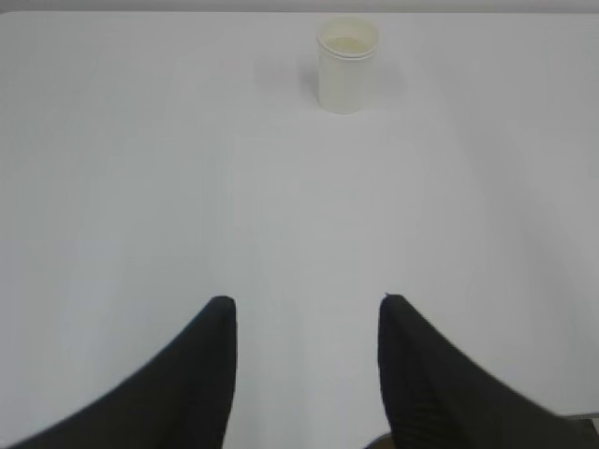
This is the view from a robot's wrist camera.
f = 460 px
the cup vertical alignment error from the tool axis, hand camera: Up: 64 millimetres
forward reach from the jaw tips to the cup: 440 millimetres
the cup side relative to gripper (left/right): Right
